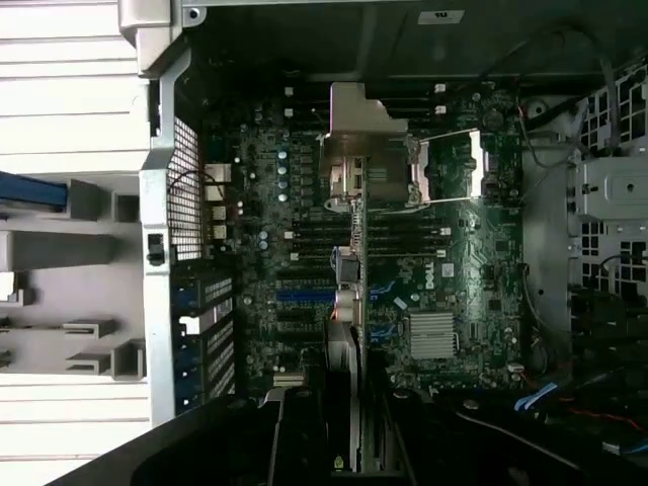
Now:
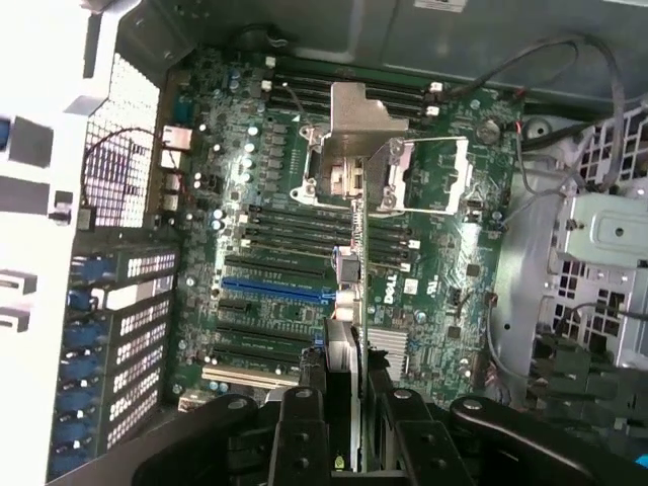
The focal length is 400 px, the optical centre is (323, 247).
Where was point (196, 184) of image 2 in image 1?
[240, 211]
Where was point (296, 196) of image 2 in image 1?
[330, 207]
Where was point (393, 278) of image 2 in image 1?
[430, 266]
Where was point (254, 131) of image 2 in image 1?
[283, 155]
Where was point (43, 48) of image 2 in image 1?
[78, 114]
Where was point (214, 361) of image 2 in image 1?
[282, 369]
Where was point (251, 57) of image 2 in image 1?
[269, 90]
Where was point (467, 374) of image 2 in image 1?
[513, 341]
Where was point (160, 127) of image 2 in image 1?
[202, 166]
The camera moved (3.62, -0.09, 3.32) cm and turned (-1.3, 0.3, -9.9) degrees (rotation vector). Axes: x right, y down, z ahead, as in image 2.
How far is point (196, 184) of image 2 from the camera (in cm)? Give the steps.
Same point in image 1: (240, 211)
Lens distortion: small
Corrected for the turn = (240, 211) rotated by (1.3, -0.3, 9.9) degrees = (246, 188)
Parallax in x = 246 − 196 = 50 px
Pixels from centre = 246 − 323 = -77 px
Depth = (focal length × move right − pixels from centre × move ahead) / parallax = (400 × 3.62 − (-77) × 3.32) / 50 = (1448 − (-255.64)) / 50 = 1703.64 / 50 = 34.1 cm
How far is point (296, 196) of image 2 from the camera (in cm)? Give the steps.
Same point in image 1: (330, 207)
Lens distortion: small
Corrected for the turn = (330, 207) rotated by (1.3, -0.3, 9.9) degrees = (336, 199)
Parallax in x = 336 − 296 = 40 px
Pixels from centre = 336 − 323 = 13 px
Depth = (focal length × move right − pixels from centre × move ahead) / parallax = (400 × 3.62 − 13 × 3.32) / 40 = (1448 − 43.16) / 40 = 1404.84 / 40 = 35.1 cm
